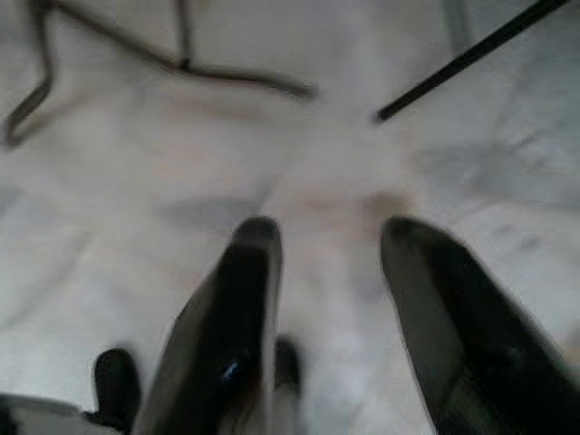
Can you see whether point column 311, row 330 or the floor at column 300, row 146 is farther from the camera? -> floor at column 300, row 146
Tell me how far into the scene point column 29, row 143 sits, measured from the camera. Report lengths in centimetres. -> 77.6
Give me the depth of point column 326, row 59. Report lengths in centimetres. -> 76.9
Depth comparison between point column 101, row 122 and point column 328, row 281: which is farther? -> point column 101, row 122
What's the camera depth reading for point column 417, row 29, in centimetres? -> 76.7
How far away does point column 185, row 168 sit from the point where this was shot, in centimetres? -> 74.0
